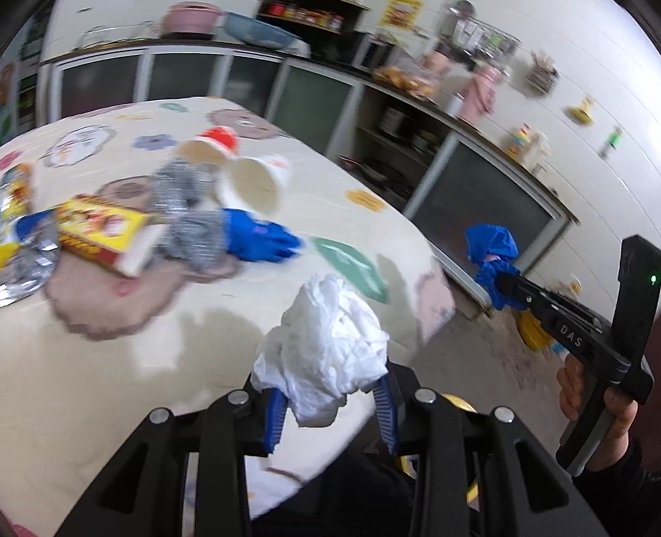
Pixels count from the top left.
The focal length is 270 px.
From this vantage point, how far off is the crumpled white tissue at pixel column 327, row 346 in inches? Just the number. 3.5
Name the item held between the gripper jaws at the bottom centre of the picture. A crumpled piece of white tissue or paper.
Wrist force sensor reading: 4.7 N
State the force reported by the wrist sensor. 4.7 N
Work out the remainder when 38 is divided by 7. The remainder is 3, because 7 times 5 is 35.
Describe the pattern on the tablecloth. It is a pale cloth printed with cartoon-like shapes, including brown figures and green leaves.
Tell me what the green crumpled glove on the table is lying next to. The crumpled glove-like item is blue, not green; it's beside a grey fuzzy item.
